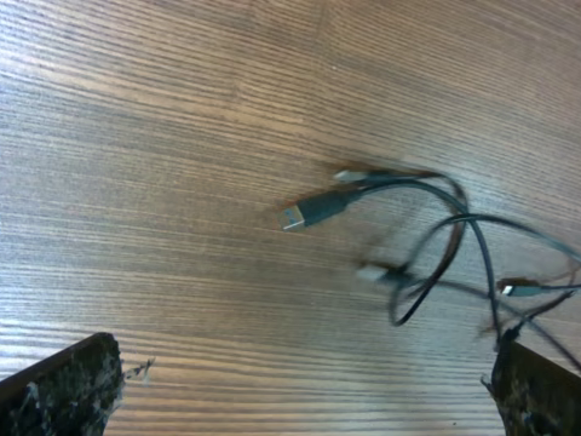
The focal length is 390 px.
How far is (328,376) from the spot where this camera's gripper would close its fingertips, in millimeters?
191

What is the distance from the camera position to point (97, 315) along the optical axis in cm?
21.9

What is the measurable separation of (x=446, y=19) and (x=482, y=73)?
0.040 meters

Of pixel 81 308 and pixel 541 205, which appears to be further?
pixel 541 205

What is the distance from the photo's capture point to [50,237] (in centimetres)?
20.2

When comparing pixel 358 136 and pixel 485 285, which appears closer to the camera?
pixel 358 136

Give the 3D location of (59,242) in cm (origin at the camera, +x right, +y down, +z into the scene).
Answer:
(-11.6, 1.3, 20.4)

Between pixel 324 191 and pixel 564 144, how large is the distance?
17.7 centimetres

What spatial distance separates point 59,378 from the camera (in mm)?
76

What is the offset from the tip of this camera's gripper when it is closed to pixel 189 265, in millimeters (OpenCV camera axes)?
(-61, -7, 128)

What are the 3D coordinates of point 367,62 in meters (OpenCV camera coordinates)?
(0.042, -0.085, 0.213)

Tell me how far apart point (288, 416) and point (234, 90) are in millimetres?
216

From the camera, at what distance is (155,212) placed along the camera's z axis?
211 millimetres

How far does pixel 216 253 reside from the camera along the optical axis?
22.5 centimetres

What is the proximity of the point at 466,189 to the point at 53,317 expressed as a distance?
25.5 cm

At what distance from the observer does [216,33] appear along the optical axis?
193mm

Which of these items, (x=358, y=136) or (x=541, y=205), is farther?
(x=541, y=205)

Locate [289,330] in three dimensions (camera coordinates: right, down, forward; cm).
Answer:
(0.0, 7.2, 25.1)

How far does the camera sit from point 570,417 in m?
0.066

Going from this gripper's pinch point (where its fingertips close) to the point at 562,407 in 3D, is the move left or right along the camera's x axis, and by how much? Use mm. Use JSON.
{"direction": "right", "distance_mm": 45}

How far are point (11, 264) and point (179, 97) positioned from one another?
0.118 metres

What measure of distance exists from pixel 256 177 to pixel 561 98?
0.209 meters

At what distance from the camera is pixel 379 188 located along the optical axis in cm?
23.6

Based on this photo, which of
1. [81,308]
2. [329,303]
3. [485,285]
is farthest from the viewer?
[485,285]

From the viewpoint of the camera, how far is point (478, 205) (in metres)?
0.259

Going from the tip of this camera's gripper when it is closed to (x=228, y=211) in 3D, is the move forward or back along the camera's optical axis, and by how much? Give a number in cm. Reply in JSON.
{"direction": "forward", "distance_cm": 12.5}

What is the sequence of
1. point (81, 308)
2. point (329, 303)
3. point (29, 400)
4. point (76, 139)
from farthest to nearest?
point (329, 303), point (81, 308), point (76, 139), point (29, 400)
